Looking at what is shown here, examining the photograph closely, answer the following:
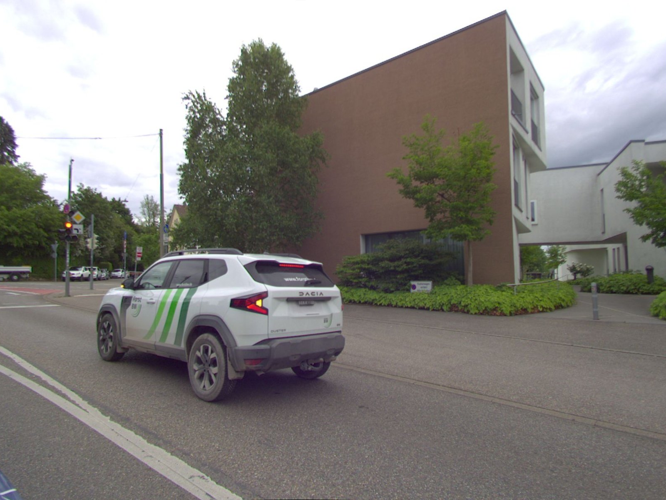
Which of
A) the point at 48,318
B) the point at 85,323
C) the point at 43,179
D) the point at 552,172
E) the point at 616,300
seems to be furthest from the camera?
the point at 43,179

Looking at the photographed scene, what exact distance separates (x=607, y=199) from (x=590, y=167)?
3.09m

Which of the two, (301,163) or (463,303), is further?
(301,163)

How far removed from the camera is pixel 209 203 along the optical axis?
15624mm

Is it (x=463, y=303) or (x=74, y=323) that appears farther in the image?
(x=463, y=303)

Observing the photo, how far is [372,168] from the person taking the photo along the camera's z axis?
18450 millimetres

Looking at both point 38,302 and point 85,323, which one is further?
point 38,302

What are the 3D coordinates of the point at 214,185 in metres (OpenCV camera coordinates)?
(-4.45, -2.33, 15.24)

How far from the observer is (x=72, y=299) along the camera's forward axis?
16423 millimetres

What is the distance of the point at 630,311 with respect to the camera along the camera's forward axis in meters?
12.0

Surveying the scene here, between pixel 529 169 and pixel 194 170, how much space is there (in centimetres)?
1548

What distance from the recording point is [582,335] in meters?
9.00

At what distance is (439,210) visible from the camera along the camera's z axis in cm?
1640

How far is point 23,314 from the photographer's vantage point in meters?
11.3

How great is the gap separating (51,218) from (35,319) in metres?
36.1

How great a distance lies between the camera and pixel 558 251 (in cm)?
3712

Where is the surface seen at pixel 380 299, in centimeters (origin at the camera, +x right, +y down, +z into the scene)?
(51, 53, 460)

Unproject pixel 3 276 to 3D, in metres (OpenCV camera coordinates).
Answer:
(-29.27, 2.30, 34.97)

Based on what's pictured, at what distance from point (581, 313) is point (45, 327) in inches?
538

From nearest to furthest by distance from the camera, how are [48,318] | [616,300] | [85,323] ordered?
1. [85,323]
2. [48,318]
3. [616,300]

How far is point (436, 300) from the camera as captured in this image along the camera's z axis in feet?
43.1

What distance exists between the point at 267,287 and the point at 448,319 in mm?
8313

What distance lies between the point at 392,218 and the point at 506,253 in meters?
4.73
